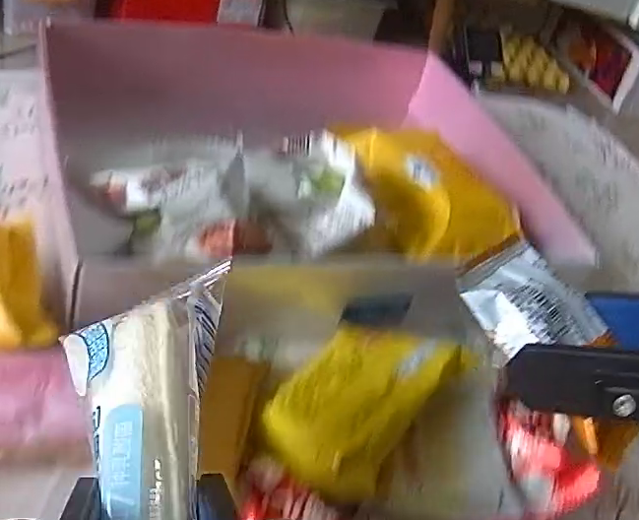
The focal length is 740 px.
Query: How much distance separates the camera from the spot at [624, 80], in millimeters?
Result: 1491 mm
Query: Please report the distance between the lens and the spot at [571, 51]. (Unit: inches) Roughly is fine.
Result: 64 in
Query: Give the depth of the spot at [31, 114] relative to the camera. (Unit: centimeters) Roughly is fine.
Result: 38 cm
